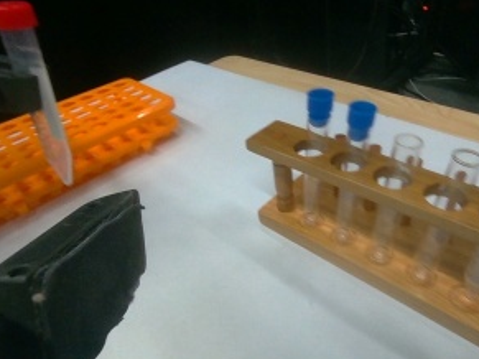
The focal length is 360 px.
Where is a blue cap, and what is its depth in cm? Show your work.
Location: (362, 109)
Edges: (357, 141), (364, 100)
Span in pixels = sqrt((364 - 357)^2 + (141 - 100)^2) = 42 px
Physical span: about 2.3 cm
Distance from the camera = focal length * physical span / span in pixels = 360 * 2.3 / 42 = 19.7 cm
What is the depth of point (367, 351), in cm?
21.6
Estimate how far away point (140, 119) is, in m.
0.39
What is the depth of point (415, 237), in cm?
26.1
